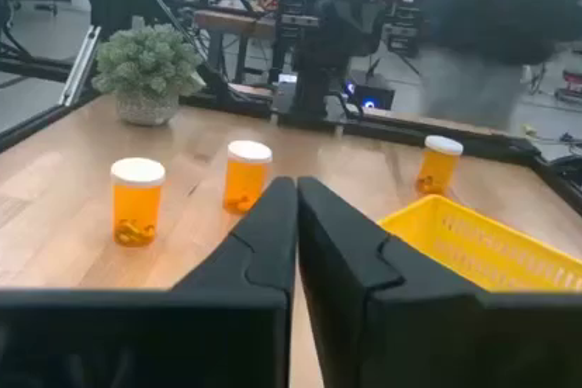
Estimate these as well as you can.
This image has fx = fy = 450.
If you had to move the yellow basket seen at (511, 263) by hand to line it up with the gripper, which sideways direction in the image would you move it?

left

Can you tell me whether the gripper should move up or down in the image to get closer to the yellow basket seen at (511, 263)?

down

